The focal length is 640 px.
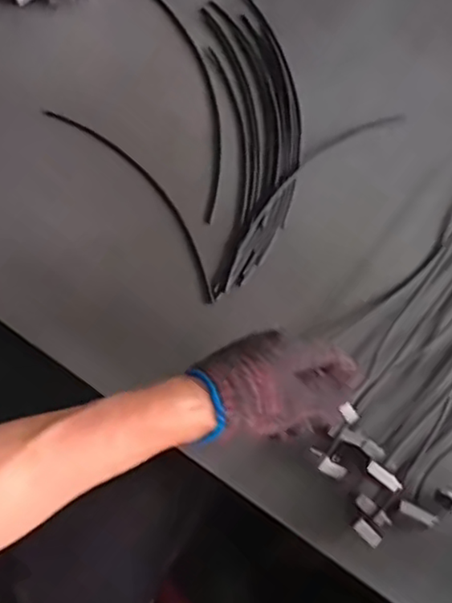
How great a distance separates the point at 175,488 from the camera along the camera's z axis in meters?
0.636

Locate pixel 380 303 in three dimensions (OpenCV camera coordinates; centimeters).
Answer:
(15.3, 0.3, 64.3)

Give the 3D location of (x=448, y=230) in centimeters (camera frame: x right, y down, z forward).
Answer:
(22.7, -7.0, 66.7)

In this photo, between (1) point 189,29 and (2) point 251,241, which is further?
(1) point 189,29

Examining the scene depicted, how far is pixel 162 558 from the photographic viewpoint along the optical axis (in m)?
0.629

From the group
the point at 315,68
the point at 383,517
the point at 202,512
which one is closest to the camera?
the point at 383,517

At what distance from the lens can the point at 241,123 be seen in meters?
0.710

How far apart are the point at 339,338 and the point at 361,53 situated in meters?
0.338

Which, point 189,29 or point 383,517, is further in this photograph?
point 189,29

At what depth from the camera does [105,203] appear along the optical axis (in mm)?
687

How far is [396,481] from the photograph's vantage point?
0.547m

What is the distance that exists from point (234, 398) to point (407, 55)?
19.73 inches

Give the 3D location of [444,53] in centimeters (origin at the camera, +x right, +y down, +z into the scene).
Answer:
(24.3, -27.3, 74.6)

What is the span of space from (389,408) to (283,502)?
139 millimetres

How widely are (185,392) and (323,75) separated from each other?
1.486 feet

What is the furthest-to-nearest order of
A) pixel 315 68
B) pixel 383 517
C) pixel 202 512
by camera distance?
pixel 315 68 > pixel 202 512 > pixel 383 517

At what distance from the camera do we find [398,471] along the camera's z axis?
57.9 centimetres

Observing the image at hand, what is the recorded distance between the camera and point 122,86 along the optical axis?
724 mm

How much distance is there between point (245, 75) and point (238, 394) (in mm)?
435

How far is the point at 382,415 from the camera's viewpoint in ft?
2.036

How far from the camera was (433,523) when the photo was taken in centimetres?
56.2

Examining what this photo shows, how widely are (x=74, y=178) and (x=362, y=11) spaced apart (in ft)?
1.243

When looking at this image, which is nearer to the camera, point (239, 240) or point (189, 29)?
point (239, 240)
